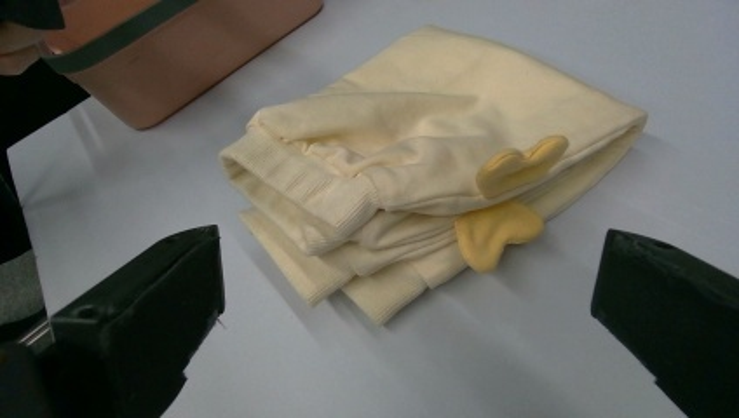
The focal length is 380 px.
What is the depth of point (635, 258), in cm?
7.4
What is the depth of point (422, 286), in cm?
19.4
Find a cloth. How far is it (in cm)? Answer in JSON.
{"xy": [373, 166], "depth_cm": 18.0}
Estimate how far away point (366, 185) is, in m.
0.173
